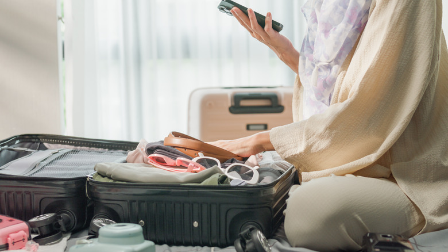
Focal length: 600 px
* **size winner the white sunglasses seen at (231,169) or the gray folded shirt seen at (151,173):** the gray folded shirt
* **3D dist the black suitcase seen at (194,208) to the gray folded shirt seen at (151,173):** 0.1m
* **the black suitcase seen at (194,208) observed depth:** 1.1m
* **the gray folded shirt seen at (151,173) vs the beige suitcase seen at (238,111) closest:** the gray folded shirt
